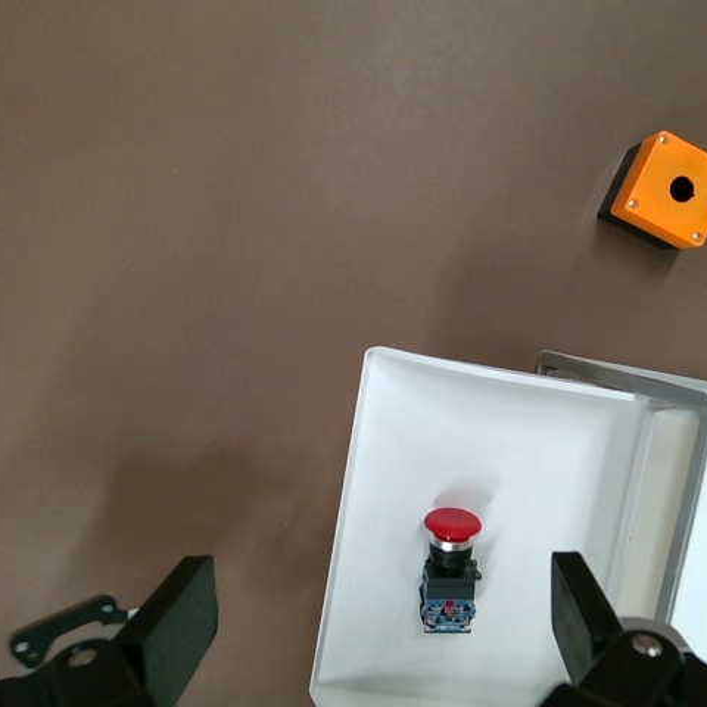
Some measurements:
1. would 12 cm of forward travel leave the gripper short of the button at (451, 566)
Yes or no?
yes
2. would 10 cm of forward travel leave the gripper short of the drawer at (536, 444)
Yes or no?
yes
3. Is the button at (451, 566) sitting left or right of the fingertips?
right
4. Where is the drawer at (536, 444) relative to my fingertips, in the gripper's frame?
right: 9.6 cm, down: 3.0 cm and forward: 23.6 cm
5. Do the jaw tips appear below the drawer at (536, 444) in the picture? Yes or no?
yes
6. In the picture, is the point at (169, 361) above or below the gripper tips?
above
